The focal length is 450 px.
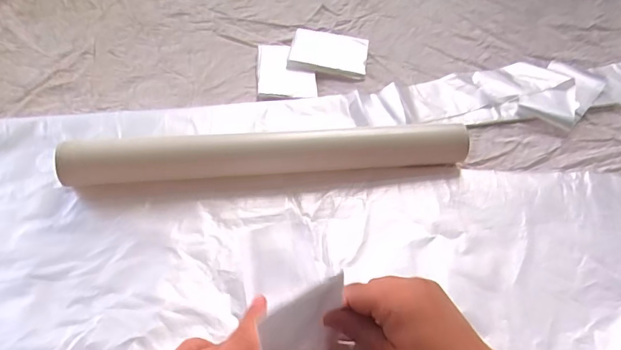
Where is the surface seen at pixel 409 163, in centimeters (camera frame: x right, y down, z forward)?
(9.6, -1.1, 43.8)

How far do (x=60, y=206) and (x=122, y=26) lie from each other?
0.255 metres

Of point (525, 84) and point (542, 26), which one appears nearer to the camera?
point (525, 84)

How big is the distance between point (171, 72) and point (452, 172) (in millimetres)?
319

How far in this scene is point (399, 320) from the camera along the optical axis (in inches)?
11.45

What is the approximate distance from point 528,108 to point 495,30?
0.148 meters

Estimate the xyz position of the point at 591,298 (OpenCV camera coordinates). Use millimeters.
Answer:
(226, 99, 365)

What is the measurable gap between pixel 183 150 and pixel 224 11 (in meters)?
0.250

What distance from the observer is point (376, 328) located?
1.001 feet

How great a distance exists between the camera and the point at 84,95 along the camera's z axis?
0.474 m

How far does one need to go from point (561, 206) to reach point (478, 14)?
30.8 centimetres

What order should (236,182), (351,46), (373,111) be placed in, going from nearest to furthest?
(236,182)
(373,111)
(351,46)

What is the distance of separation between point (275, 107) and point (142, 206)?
0.168 m

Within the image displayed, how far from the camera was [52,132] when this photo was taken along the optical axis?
43.2cm

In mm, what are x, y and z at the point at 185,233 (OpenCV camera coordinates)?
(-104, 49, 378)

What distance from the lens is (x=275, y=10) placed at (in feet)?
1.907

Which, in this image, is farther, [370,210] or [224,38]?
[224,38]

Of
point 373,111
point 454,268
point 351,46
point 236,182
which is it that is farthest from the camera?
point 351,46

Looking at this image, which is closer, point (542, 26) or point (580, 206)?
point (580, 206)

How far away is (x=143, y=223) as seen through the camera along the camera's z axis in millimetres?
380

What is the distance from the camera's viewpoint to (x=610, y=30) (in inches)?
23.82

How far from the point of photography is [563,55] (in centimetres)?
56.3

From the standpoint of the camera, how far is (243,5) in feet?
1.916
